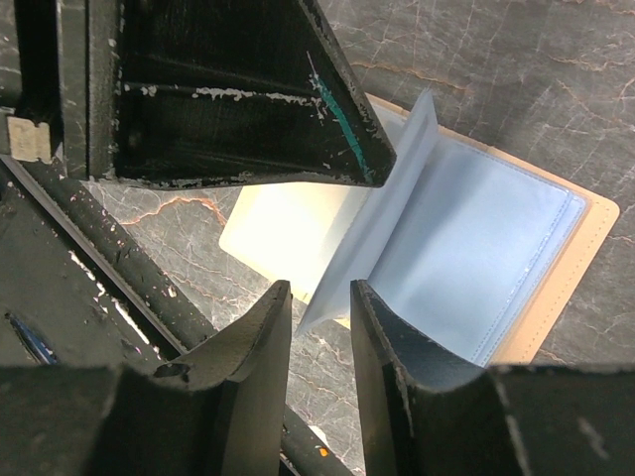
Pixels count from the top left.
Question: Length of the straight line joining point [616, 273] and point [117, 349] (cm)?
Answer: The distance is about 26.0 cm.

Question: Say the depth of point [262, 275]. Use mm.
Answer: 225 mm from the camera.

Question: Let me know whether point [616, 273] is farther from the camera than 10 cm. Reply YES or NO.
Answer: YES

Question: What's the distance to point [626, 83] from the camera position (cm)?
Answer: 17.4 cm from the camera.

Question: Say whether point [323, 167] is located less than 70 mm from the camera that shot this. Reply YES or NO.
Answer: NO

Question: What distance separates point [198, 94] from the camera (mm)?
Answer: I'd say 100 mm.

